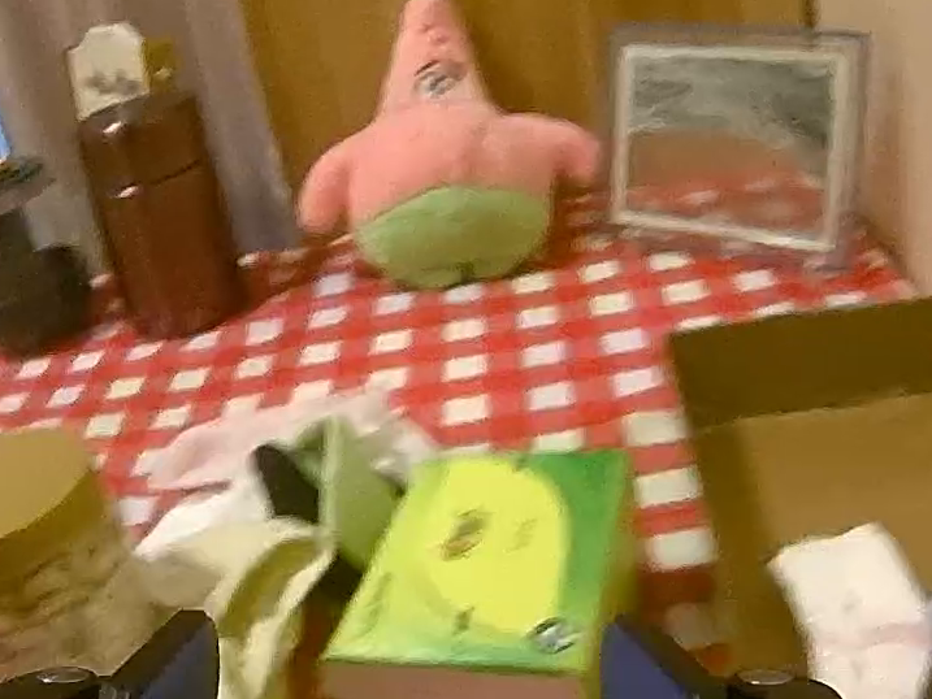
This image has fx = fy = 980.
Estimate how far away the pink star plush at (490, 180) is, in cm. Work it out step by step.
Real span: about 16.6 cm
Edges: (374, 112), (555, 218)
Span in the image = sqrt((555 - 374)^2 + (218 - 112)^2) = 210 px
Distance = focal length * real span / span in the image = 980 * 16.6 / 210 = 77.5 cm
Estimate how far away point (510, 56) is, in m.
0.808
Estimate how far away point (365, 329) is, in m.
0.738
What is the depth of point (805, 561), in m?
0.398
